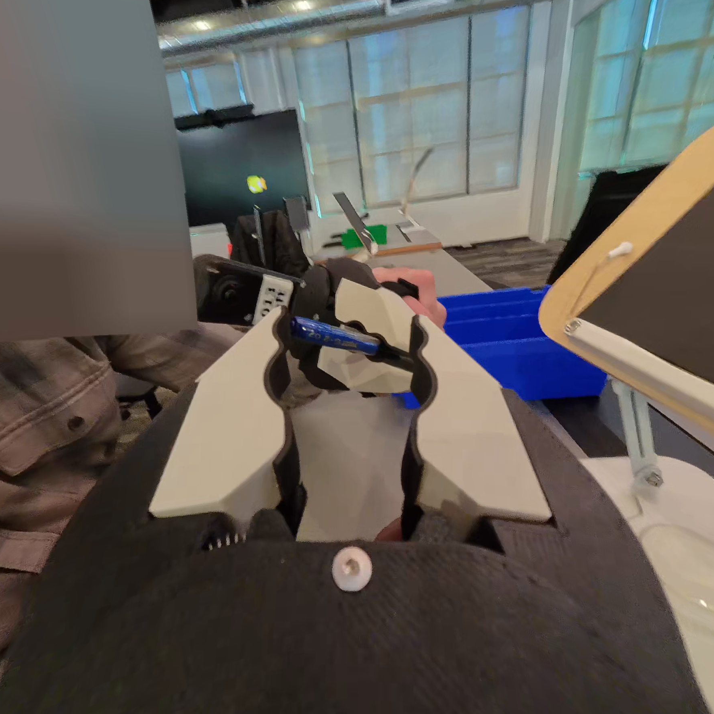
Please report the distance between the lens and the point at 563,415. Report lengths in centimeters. Approximately 43 cm.
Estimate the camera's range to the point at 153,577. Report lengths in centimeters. The depth is 5 cm.
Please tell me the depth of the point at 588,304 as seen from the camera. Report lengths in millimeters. Maybe 277 mm.
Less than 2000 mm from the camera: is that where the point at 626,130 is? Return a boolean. False
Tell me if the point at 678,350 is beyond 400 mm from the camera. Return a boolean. False
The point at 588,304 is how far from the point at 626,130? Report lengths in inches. About 240 in, straight-line.
